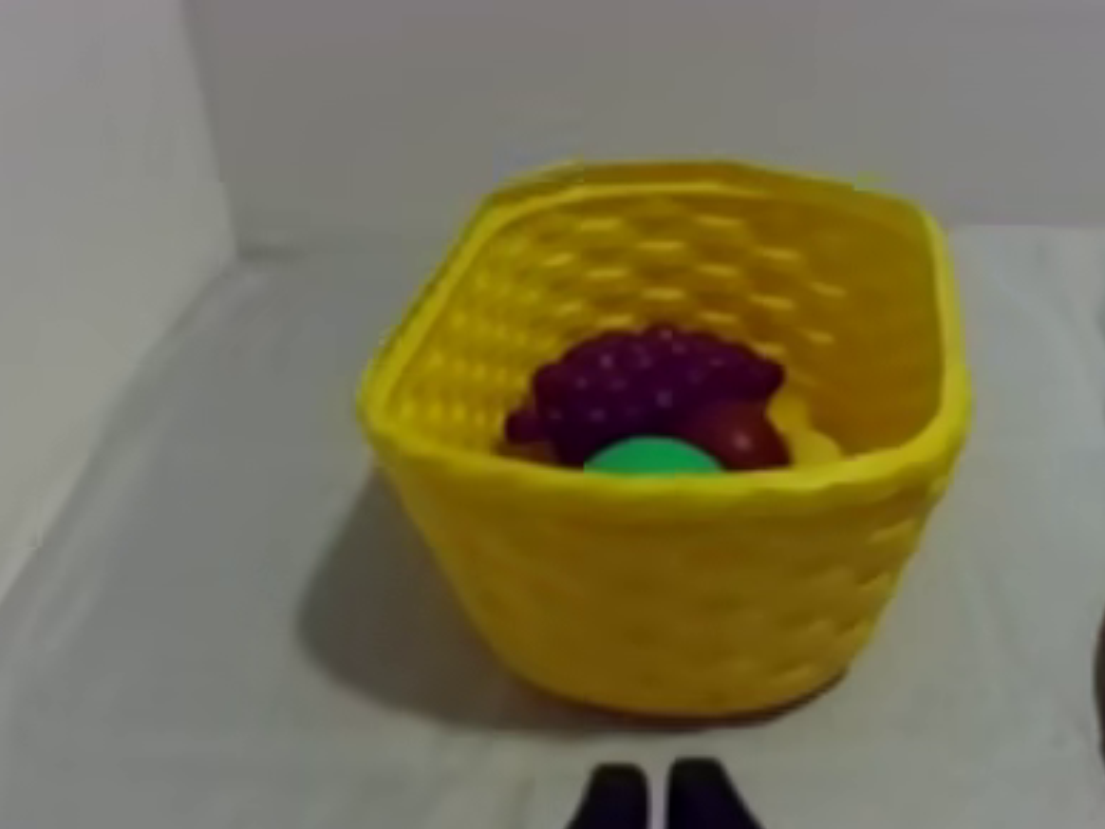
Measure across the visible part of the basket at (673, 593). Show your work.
Actual span ≈ 17.2 cm
Opposite edges: (371, 440), (961, 440)
Span in pixels = 961 − 371 = 590 px
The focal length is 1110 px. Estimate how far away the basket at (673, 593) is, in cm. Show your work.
Depth = focal length × actual span / span in pixels = 1110 × 17.2 / 590 = 32.4 cm
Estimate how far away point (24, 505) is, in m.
0.492
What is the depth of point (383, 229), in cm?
71.1
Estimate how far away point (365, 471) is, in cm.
50.3
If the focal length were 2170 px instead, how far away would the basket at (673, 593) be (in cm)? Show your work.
Depth = focal length × actual span / span in pixels = 2170 × 17.2 / 590 = 63.3 cm
